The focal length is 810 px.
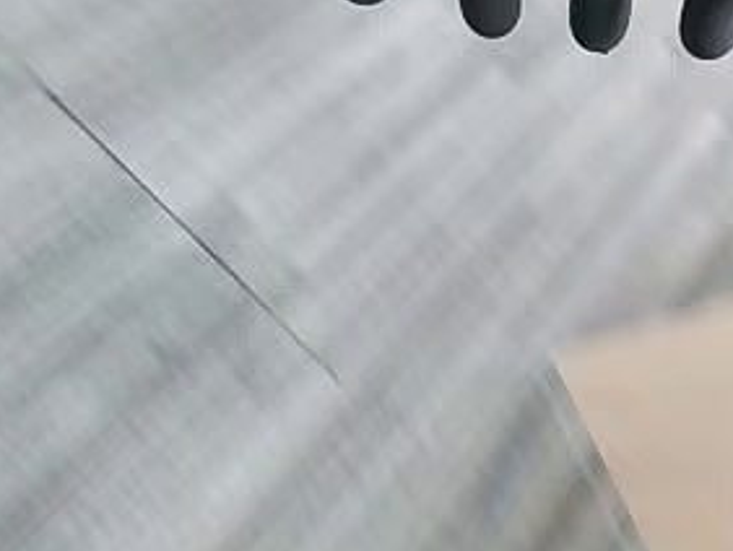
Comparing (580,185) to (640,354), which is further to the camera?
(580,185)

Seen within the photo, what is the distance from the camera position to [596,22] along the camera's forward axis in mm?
184

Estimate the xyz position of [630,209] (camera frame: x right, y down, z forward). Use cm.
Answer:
(29.2, -7.3, 86.8)

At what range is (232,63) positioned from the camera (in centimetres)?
72.3

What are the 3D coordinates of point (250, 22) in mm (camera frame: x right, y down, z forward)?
(-98, -223, 739)

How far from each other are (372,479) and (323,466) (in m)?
0.043

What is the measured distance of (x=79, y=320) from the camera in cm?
63.3

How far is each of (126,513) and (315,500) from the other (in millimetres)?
131

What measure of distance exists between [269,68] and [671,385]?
43.6 cm

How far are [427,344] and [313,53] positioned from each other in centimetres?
28.4

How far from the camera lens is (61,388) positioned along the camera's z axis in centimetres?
61.8

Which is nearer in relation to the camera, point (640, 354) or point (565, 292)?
point (640, 354)

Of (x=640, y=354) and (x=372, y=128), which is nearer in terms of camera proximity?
(x=640, y=354)

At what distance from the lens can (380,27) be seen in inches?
31.25

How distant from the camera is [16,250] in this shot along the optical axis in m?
0.631

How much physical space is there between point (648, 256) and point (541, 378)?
208 millimetres

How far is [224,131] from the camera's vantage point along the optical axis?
27.76 inches

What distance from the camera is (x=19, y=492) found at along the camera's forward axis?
0.595 meters

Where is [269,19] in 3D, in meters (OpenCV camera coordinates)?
(-0.083, -0.229, 0.747)

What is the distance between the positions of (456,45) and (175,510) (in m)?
0.500

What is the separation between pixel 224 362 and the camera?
2.170 ft
